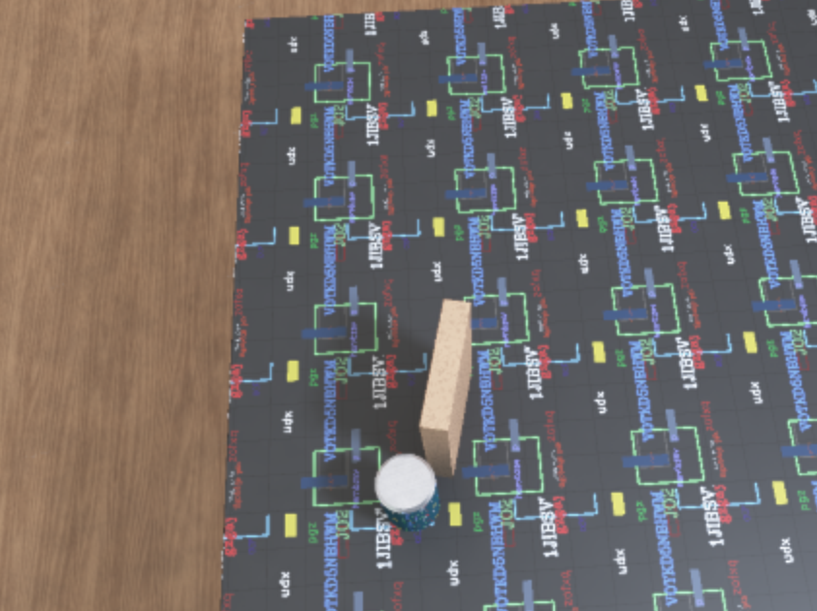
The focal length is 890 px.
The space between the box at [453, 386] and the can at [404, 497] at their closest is 10 mm.
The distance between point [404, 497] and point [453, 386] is 140 mm.
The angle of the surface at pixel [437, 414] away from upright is 89°.
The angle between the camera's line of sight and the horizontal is 65°.
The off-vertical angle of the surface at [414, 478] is 90°.
